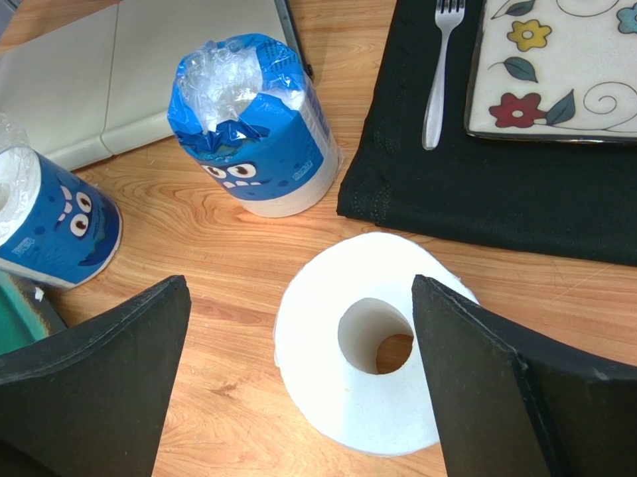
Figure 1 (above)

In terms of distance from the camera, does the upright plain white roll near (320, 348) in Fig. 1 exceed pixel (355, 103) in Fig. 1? No.
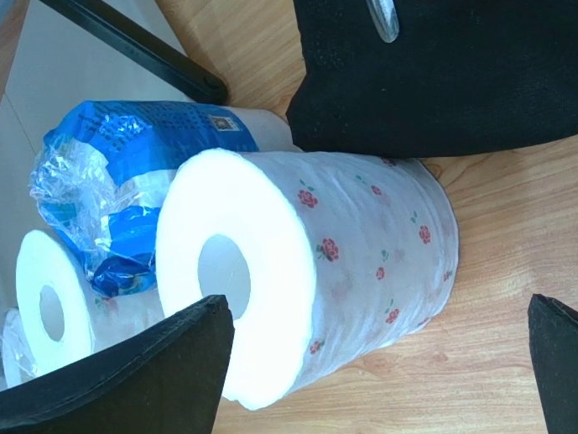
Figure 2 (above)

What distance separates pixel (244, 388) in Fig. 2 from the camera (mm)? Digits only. 237
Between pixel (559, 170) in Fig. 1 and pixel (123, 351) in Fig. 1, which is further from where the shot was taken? pixel (559, 170) in Fig. 1
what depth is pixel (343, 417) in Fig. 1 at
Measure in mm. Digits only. 207
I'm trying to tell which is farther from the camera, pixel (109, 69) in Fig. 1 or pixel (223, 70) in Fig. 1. pixel (109, 69) in Fig. 1
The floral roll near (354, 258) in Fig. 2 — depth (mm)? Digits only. 219
